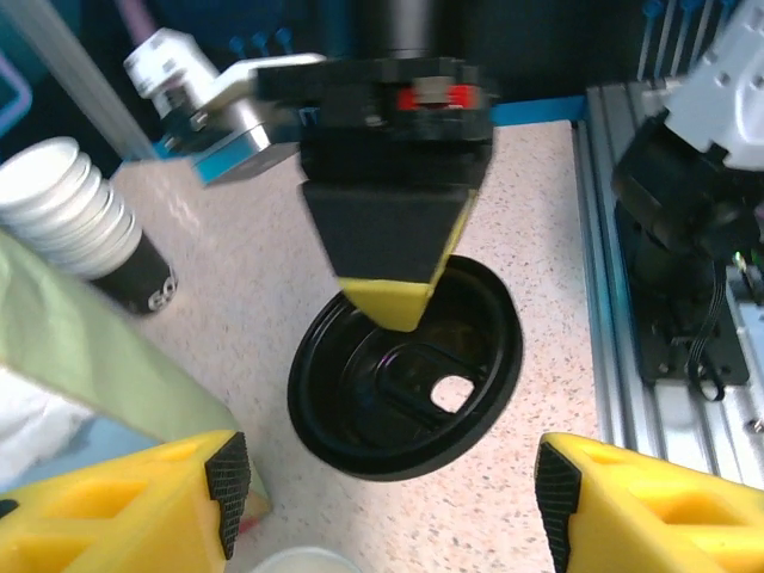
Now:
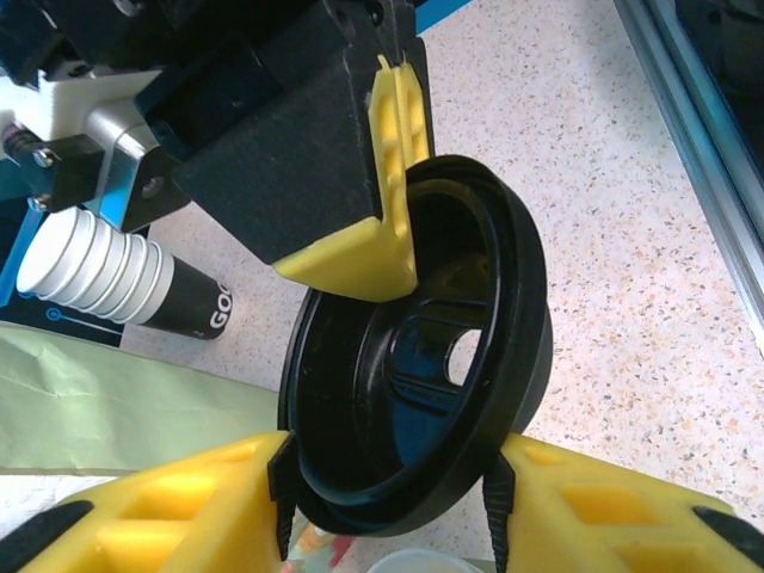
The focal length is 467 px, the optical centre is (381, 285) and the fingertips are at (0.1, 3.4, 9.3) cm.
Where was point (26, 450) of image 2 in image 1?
[33, 359]
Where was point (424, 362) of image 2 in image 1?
[409, 383]
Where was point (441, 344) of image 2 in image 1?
[429, 376]
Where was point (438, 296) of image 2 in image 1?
[427, 341]
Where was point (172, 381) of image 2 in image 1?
[133, 344]
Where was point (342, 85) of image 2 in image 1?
[453, 207]
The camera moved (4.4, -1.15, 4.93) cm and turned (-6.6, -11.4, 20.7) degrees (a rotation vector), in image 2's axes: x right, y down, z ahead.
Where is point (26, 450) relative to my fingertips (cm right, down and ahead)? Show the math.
In image 1: (33, 359)
Lens distortion: small
Without the rotation = (33, 359) rotated by (6.6, 11.4, -20.7) degrees = (196, 388)
Disparity in x = 196 - 26 = 170 px
Pixels from centre = 196 - 381 = -185 px
Depth = (focal length * move right - pixels from centre * move ahead) / disparity = (467 * 4.4 - (-185) * 4.93) / 170 = (2054.8 - (-912.05)) / 170 = 2966.85 / 170 = 17.5 cm
Right of the camera: about -13.5 cm
Down from the camera: about 6.2 cm
From the fingertips = (right, down, depth) - fingertips = (-13.5, 6.2, 17.5) - (0.1, 3.4, 9.3) = (-13.6, 2.8, 8.2) cm
Would the fingertips close on that exact spot? no
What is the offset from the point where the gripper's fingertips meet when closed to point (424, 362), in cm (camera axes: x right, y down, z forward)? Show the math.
In image 1: (409, 383)
Lens distortion: small
Without the rotation = (409, 383) rotated by (6.6, 11.4, -20.7) degrees = (526, 298)
Disparity in x = 526 - 424 = 102 px
Pixels from centre = 526 - 381 = 145 px
Depth = (focal length * move right - pixels from centre * move ahead) / disparity = (467 * 4.4 - 145 * 4.93) / 102 = (2054.8 - 714.85) / 102 = 1339.95 / 102 = 13.1 cm
Right of the camera = (x - centre x) * depth / focal length = (424 - 381) * 13.1 / 467 = 1.2 cm
Down from the camera = (y - centre y) * depth / focal length = (362 - 285) * 13.1 / 467 = 2.2 cm
From the fingertips = (right, down, depth) - fingertips = (1.2, 2.2, 13.1) - (0.1, 3.4, 9.3) = (1.1, -1.2, 3.8) cm
Would the fingertips close on that exact spot? no
